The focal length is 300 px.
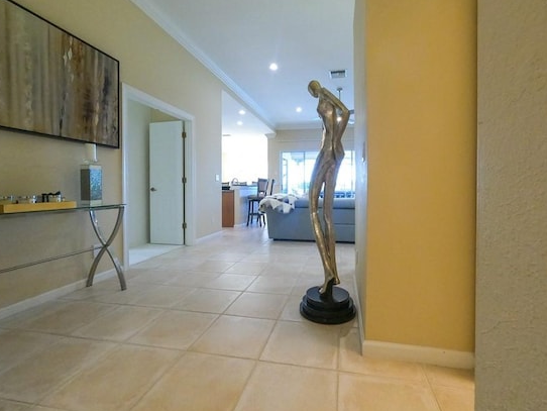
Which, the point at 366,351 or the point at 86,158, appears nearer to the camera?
the point at 366,351

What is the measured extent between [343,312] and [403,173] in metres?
0.96

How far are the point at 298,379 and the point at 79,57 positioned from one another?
2.77m

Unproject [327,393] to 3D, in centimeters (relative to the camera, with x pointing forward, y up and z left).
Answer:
(122, -76, -22)

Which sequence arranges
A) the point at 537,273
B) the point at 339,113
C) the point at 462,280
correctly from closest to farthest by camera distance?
the point at 537,273
the point at 462,280
the point at 339,113

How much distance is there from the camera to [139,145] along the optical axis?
459cm

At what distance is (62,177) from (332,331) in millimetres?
2285

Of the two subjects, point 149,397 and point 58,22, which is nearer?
point 149,397

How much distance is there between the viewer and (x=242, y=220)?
7.60 m

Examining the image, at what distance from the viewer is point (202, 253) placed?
3939 millimetres

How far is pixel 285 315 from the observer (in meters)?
2.01

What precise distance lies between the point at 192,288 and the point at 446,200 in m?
1.99

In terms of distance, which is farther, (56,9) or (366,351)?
(56,9)

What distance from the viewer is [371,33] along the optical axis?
1.51 metres

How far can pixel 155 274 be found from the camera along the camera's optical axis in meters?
2.96

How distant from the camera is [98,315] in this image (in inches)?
76.5

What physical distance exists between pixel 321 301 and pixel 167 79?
3.20m

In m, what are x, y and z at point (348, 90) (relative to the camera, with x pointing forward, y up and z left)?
(6.20, 2.28, -1.48)

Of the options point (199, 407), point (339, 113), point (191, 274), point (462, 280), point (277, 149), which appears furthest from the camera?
point (277, 149)

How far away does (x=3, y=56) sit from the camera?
1828mm

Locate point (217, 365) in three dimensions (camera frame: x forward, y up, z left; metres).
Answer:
(1.41, -0.75, 0.27)

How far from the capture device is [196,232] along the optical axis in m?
4.60

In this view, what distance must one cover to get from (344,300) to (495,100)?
1660 mm
